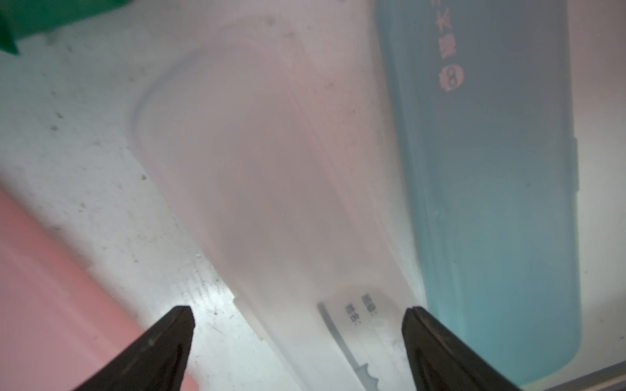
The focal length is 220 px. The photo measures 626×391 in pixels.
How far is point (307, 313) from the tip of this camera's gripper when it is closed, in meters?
0.04

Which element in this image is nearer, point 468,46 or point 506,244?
point 468,46

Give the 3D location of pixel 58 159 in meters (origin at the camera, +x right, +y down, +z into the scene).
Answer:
(-0.124, -0.017, 0.109)

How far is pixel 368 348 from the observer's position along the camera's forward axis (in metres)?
0.14

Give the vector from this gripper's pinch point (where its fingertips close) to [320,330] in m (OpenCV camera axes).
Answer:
(0.008, 0.026, 0.039)

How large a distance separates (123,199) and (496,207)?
0.21m

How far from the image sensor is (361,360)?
139 millimetres

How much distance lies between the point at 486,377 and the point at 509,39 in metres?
0.14

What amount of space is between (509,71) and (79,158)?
22.7 centimetres

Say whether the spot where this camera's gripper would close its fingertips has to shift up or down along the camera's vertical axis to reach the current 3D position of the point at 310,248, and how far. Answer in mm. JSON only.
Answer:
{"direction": "up", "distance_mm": 22}

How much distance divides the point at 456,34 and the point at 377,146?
0.06 m

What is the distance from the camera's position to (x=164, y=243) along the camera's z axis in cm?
12.0

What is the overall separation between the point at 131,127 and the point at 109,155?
0.71 inches

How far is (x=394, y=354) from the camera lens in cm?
14.0

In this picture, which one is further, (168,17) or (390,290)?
(390,290)

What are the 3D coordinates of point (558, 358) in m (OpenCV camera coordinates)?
(0.175, 0.105, 0.151)

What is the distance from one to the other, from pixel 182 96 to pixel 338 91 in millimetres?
79

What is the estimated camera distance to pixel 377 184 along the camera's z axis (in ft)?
0.40

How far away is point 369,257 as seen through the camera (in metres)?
0.13

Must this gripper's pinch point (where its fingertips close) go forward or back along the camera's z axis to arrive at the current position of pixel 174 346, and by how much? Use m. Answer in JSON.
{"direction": "back", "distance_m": 0.019}

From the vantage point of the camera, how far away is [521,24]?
11.3 centimetres

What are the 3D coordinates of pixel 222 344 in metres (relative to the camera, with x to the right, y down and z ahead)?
(-0.049, 0.083, 0.131)

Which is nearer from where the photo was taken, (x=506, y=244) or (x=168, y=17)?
(x=168, y=17)

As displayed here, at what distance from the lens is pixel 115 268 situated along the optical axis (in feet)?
0.39

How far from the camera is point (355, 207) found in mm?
124
